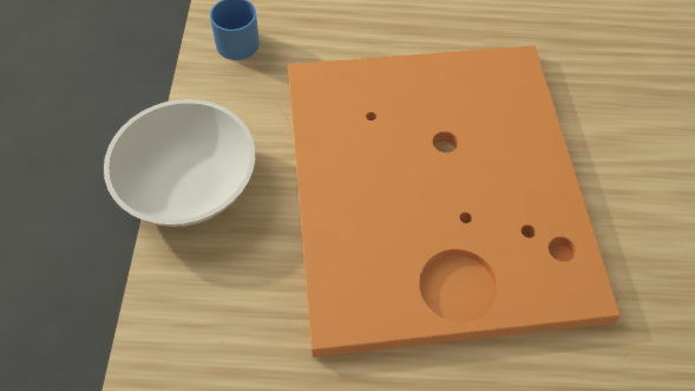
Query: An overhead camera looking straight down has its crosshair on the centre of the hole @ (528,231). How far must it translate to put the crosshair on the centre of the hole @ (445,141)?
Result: 7.9 centimeters.
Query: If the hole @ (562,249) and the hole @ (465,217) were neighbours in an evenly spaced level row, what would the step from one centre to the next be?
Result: 5.9 centimeters.
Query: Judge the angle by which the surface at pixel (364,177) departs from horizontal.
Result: 0 deg.
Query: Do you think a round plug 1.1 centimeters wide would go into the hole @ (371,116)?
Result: No.
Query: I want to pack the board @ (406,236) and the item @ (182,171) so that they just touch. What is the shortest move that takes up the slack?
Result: 2.8 centimeters.
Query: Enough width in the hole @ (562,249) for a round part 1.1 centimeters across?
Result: Yes.
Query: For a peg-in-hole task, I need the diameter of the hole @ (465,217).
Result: 0.8 centimeters.
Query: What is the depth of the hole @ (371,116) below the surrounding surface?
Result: 0.7 centimeters.
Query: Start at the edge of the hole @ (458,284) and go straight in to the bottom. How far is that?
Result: 0.7 centimeters.
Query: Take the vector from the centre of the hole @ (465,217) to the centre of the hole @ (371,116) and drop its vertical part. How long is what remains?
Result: 9.4 centimeters.
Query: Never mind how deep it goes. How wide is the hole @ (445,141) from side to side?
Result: 1.7 centimeters.
